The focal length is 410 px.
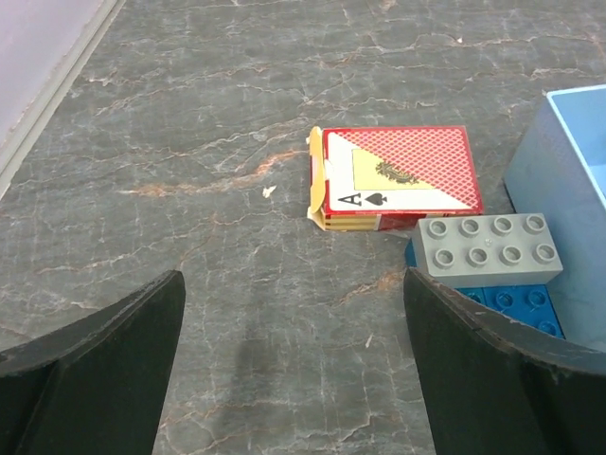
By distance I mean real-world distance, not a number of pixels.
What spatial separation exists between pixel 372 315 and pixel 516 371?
0.501 ft

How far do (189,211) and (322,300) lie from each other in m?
0.104

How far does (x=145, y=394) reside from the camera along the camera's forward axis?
108 millimetres

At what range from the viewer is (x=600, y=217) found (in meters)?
0.170

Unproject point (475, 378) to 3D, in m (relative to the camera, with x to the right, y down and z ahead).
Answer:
(0.038, 0.033, 0.089)

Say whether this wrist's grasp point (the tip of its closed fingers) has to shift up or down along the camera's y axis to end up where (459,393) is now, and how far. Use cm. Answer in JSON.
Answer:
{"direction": "down", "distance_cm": 2.1}

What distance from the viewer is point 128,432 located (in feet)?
0.321

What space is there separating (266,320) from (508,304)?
12.5cm

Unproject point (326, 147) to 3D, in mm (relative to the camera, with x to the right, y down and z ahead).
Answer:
(14, -50, 257)

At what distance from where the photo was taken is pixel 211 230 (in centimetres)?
25.6

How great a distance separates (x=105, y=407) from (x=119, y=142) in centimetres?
25.0

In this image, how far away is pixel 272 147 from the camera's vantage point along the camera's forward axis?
0.286 meters

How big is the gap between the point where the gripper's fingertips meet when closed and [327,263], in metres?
0.093

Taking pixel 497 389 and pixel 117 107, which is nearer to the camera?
pixel 497 389

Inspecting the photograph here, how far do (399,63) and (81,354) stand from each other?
310 mm

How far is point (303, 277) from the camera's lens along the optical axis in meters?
0.237

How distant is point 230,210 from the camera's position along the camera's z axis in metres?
0.262

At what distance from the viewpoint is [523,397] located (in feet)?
0.234

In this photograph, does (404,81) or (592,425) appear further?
(404,81)

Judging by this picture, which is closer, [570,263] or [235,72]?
[570,263]

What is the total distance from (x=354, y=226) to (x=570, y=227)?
10.8cm

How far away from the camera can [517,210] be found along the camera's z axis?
9.57 inches

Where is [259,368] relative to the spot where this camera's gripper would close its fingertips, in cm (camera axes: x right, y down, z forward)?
(-1.9, 5.5, 6.4)

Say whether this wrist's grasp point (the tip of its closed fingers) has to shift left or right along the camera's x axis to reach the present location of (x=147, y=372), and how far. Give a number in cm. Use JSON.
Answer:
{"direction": "left", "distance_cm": 3.9}

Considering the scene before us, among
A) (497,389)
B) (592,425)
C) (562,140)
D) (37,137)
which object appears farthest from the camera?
(37,137)

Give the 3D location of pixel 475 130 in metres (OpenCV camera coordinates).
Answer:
(0.120, -0.067, 0.284)

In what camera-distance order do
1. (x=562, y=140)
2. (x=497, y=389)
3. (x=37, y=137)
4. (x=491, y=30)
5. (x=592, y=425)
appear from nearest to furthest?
(x=592, y=425)
(x=497, y=389)
(x=562, y=140)
(x=37, y=137)
(x=491, y=30)
